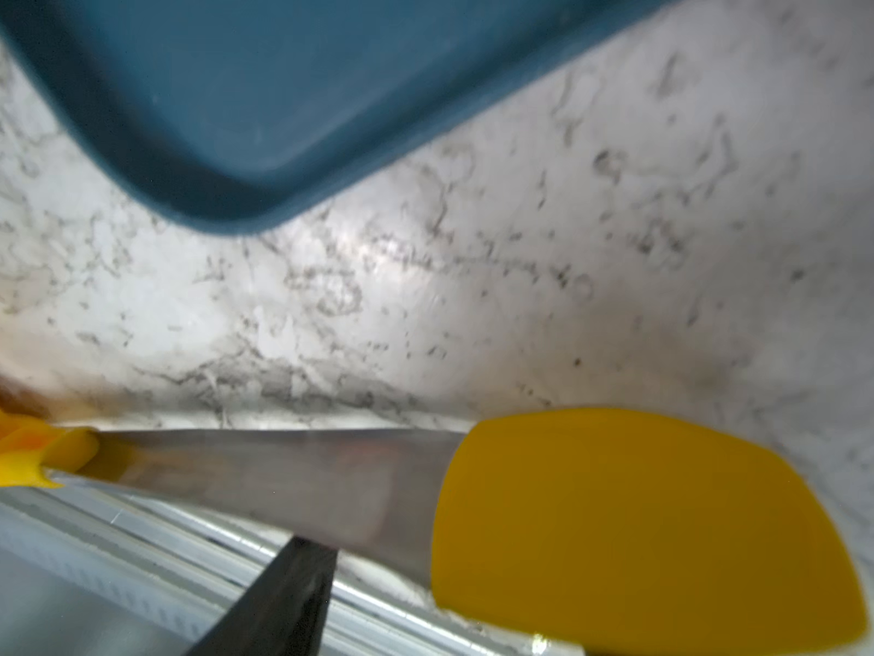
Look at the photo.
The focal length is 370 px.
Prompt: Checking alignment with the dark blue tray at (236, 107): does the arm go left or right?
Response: left

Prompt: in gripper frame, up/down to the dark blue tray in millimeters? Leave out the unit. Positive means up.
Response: 90

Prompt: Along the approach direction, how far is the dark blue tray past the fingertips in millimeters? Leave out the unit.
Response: 22

